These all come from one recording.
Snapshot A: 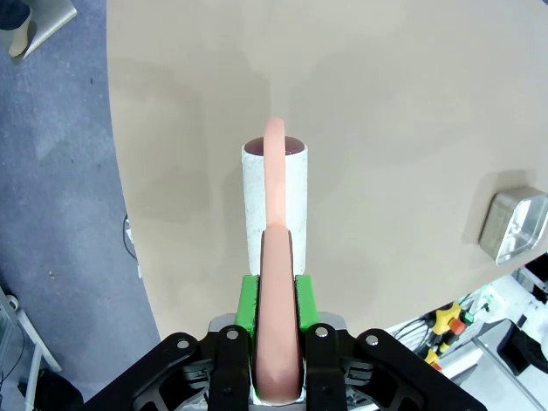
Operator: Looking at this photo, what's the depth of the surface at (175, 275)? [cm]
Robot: around 32 cm
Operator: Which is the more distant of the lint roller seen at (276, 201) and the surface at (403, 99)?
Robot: the surface at (403, 99)
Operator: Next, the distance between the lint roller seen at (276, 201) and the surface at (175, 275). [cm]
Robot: around 19 cm
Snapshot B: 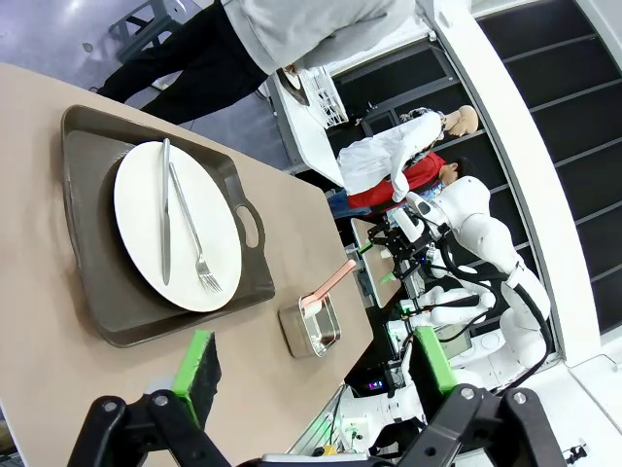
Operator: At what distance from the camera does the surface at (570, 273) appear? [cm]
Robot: around 346 cm
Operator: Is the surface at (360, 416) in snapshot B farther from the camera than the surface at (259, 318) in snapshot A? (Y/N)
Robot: Y
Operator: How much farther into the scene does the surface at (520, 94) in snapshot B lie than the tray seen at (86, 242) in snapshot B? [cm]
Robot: around 328 cm
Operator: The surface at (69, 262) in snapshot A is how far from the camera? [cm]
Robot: around 112 cm
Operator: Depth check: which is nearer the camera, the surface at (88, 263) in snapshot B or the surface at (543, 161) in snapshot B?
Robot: the surface at (88, 263) in snapshot B
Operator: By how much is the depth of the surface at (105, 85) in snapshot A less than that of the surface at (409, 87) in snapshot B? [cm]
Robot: 344 cm
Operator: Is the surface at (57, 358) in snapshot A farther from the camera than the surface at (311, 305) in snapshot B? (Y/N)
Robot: Y
